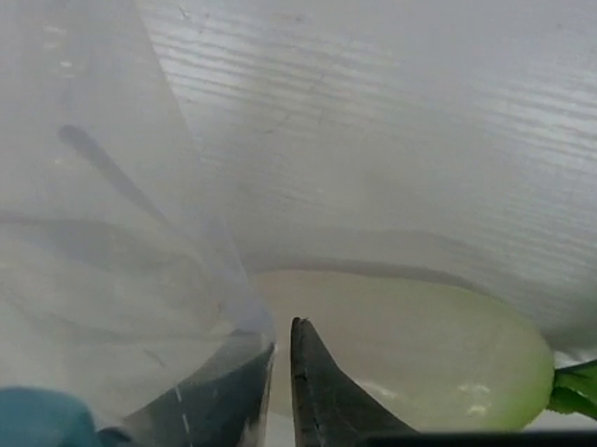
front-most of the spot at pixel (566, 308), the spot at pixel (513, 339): spot at pixel (513, 339)
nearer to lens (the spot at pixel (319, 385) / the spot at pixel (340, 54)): spot at pixel (319, 385)
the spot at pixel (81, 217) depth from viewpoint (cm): 24.7
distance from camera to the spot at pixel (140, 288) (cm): 24.9
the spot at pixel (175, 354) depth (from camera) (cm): 25.1
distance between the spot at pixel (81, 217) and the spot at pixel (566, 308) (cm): 20.5
